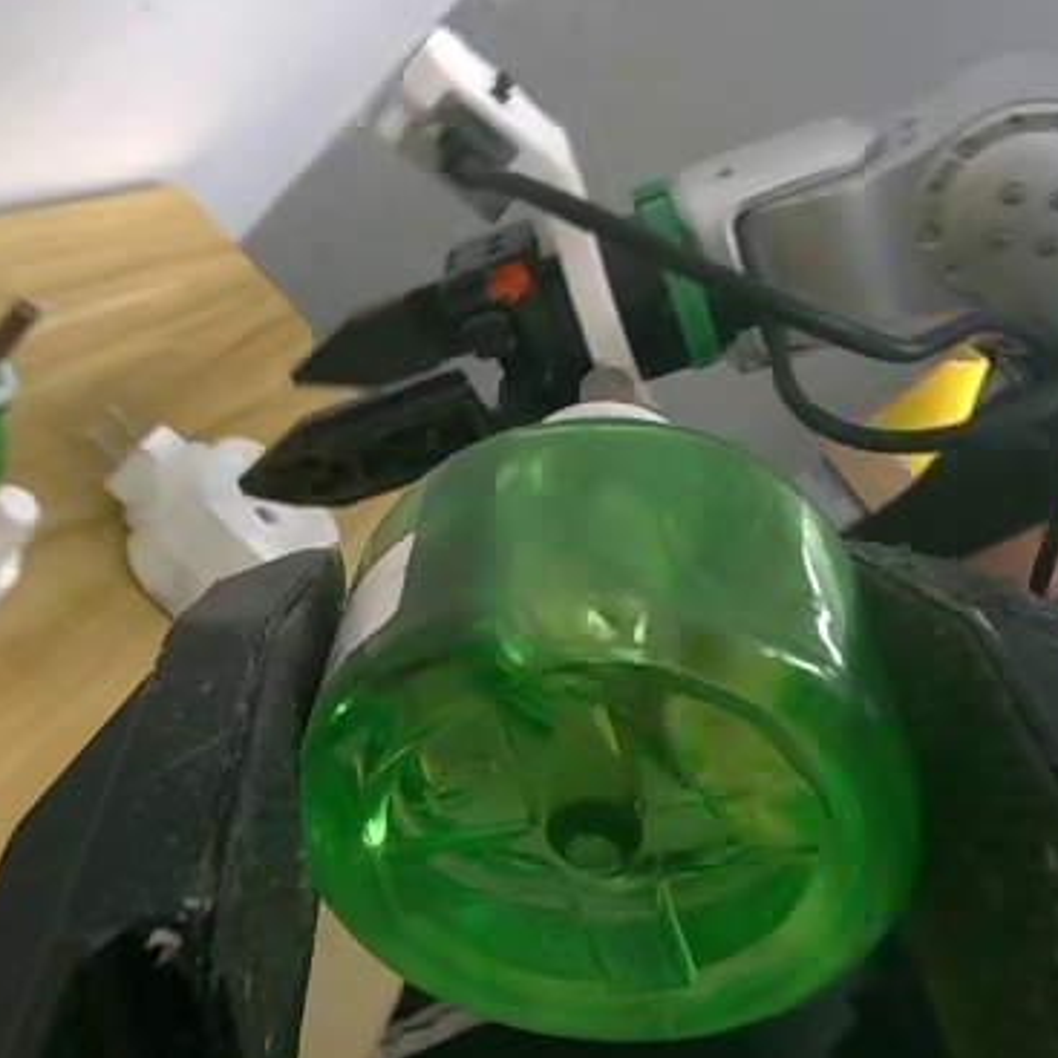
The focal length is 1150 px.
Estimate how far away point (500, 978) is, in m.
0.087
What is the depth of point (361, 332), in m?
0.320
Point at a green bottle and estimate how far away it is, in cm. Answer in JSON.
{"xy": [601, 725], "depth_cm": 7.5}
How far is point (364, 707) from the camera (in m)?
0.076
